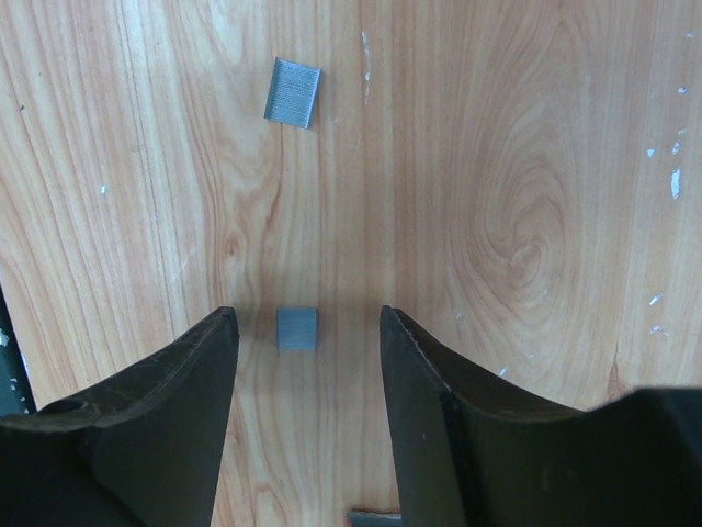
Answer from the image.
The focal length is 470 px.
Width of the small grey staple block at pixel (295, 317) please. (Unit: cm) Answer in a sentence.
Answer:
The width across the small grey staple block at pixel (295, 317) works out to 1.3 cm.
Now find how far the small grey staple block at pixel (295, 317) is from the small white scrap at pixel (1, 339). (Unit: cm) Answer in a sentence.
Answer:
The vector from the small white scrap at pixel (1, 339) to the small grey staple block at pixel (295, 317) has a length of 9.6 cm.
